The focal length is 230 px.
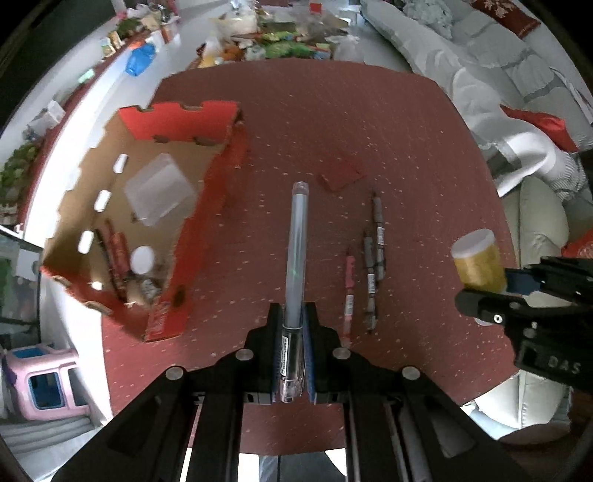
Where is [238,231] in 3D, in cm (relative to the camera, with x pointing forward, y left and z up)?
(28.8, 6.7, 2.6)

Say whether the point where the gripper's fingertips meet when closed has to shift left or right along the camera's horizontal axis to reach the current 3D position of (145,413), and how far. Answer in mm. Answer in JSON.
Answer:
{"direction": "left", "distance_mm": 42}

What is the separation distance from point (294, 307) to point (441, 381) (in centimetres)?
30.1

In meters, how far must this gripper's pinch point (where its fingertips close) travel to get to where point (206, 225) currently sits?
0.172

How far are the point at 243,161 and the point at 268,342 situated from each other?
294mm

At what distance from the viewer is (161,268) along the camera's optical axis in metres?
0.268

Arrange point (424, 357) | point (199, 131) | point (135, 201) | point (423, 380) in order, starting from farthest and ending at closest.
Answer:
point (199, 131)
point (424, 357)
point (135, 201)
point (423, 380)

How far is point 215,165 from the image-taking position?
228mm

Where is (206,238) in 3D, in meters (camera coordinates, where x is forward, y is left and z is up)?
(0.267, 0.103, 0.017)

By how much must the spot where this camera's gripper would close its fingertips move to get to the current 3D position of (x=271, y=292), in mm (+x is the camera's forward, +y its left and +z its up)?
(139, 23, -13)

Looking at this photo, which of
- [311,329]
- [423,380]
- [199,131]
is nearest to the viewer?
[423,380]

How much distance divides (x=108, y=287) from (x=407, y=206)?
18.24 inches

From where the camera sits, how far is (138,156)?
12.44 inches

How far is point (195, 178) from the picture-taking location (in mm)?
304

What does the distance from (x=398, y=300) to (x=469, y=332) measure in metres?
0.153

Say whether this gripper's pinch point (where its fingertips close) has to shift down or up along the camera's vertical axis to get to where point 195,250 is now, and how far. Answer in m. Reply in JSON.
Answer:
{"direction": "up", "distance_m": 0.037}

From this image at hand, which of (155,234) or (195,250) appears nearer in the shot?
(195,250)

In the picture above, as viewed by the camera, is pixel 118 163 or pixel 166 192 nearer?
pixel 166 192

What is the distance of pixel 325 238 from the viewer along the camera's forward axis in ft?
0.947

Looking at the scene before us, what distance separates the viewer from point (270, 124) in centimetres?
33.8

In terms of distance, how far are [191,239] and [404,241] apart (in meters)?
0.272

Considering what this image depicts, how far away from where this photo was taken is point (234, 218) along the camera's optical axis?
293mm

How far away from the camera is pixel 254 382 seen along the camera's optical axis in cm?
6.7

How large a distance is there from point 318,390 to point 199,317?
0.770 ft

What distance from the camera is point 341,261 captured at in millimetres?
282

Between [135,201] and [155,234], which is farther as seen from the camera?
[155,234]

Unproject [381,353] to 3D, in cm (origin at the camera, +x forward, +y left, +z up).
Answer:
(25.3, -11.5, -12.8)
